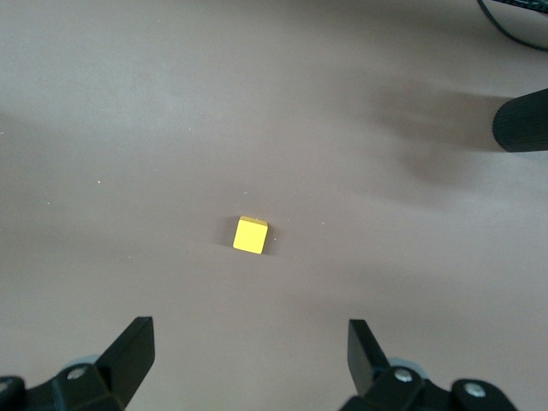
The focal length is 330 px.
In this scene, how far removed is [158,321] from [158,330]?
1.7 centimetres

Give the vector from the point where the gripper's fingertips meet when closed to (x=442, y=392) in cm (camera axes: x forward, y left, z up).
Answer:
(-6.0, -6.3, 0.1)

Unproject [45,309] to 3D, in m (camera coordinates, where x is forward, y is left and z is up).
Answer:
(0.626, 0.440, -0.196)

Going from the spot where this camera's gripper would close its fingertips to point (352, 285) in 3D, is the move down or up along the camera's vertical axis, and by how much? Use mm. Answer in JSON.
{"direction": "down", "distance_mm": 88}

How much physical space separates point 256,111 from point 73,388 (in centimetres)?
53.7

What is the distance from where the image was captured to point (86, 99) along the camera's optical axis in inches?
22.95

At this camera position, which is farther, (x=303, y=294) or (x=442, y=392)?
(x=303, y=294)

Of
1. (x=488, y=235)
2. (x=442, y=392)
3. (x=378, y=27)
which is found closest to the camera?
(x=442, y=392)

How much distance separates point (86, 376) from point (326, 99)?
1.832 ft

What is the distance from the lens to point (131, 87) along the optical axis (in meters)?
0.581

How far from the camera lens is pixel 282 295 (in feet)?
2.050

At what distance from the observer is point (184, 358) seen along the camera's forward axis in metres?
0.639

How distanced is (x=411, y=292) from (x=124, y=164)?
0.581 m

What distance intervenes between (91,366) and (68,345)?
26.11 inches

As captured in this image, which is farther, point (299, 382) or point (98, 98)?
point (299, 382)

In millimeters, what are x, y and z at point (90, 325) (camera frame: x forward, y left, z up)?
(630, 357, -228)

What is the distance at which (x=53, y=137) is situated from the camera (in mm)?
590

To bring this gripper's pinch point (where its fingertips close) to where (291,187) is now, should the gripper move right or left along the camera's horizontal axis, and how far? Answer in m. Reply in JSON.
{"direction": "right", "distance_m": 0.039}

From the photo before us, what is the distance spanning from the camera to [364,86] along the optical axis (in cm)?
58.2

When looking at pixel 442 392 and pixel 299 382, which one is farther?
pixel 299 382

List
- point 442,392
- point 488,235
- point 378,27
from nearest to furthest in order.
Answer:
point 442,392, point 378,27, point 488,235

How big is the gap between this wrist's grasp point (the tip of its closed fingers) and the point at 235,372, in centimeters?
55.0

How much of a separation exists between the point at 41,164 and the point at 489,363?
926mm

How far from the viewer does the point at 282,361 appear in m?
0.640

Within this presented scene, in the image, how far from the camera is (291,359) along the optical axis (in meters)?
0.639

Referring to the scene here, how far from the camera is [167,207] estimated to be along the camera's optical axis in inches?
23.83

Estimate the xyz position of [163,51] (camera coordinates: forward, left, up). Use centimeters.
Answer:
(57.5, 19.6, 27.1)
